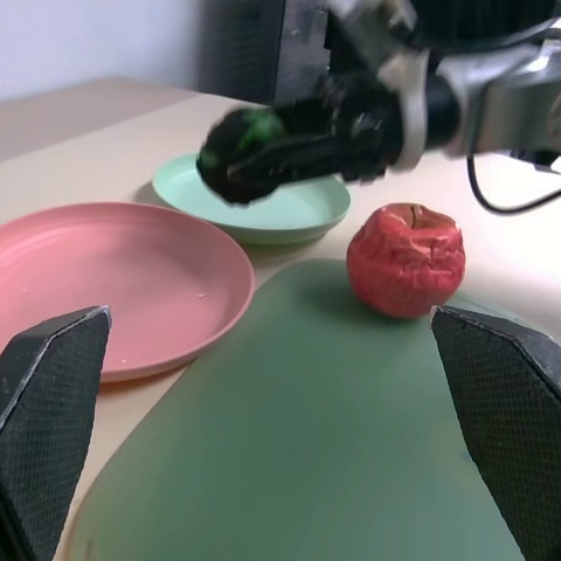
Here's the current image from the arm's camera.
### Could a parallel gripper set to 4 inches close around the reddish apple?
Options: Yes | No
Yes

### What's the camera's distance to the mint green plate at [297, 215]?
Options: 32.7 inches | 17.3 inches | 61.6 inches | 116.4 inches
17.3 inches

